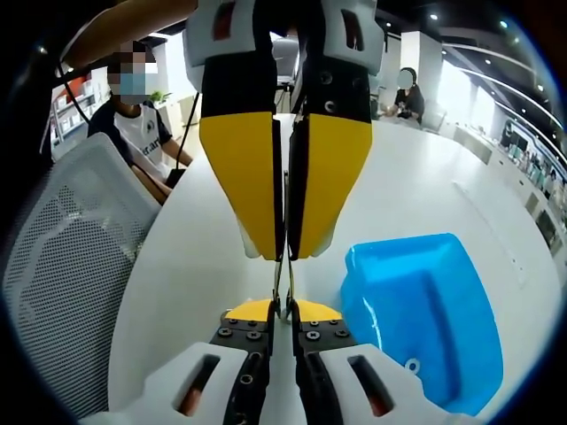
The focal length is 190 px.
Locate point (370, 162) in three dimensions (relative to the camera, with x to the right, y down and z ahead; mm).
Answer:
(165, -105, 328)

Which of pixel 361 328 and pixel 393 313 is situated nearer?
pixel 361 328

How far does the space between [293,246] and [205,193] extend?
22.8cm

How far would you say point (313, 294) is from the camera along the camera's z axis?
147 mm

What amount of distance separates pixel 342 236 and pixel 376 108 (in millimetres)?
2398

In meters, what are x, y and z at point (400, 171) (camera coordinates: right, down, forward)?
(0.222, -0.087, 0.309)

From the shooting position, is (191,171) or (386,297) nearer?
(386,297)

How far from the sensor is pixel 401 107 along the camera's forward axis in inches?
60.00

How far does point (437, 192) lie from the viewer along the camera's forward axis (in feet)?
0.861

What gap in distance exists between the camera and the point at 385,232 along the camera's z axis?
0.197 metres

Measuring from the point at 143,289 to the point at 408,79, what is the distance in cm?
232.0

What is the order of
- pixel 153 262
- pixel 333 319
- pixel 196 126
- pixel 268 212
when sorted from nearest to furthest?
pixel 268 212
pixel 333 319
pixel 153 262
pixel 196 126

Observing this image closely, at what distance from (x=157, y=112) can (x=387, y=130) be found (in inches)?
35.62

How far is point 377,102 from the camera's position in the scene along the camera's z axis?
1.777 m

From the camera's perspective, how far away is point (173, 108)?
238.2 cm

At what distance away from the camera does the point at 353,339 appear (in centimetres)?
6.3

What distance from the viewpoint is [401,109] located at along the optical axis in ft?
5.030
